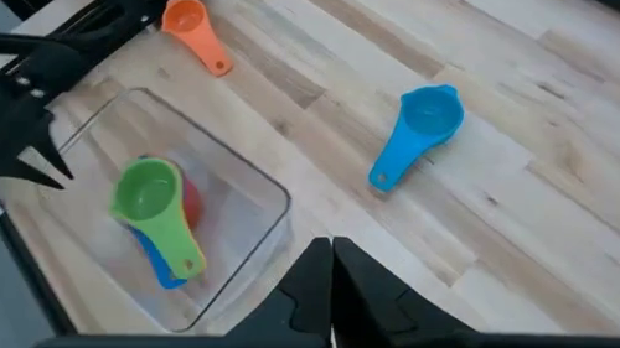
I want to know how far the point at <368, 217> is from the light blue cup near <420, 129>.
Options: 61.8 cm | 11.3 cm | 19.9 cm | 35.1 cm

11.3 cm

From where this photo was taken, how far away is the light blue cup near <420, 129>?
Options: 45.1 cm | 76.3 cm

45.1 cm

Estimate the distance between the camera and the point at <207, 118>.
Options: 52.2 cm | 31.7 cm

52.2 cm

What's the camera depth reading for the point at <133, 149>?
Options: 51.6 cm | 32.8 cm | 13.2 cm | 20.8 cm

51.6 cm

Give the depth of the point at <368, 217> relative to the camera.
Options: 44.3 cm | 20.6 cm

44.3 cm

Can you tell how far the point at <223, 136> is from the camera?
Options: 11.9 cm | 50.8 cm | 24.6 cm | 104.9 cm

50.8 cm

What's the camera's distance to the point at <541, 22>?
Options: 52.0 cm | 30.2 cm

52.0 cm

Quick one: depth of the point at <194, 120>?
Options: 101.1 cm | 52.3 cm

52.3 cm

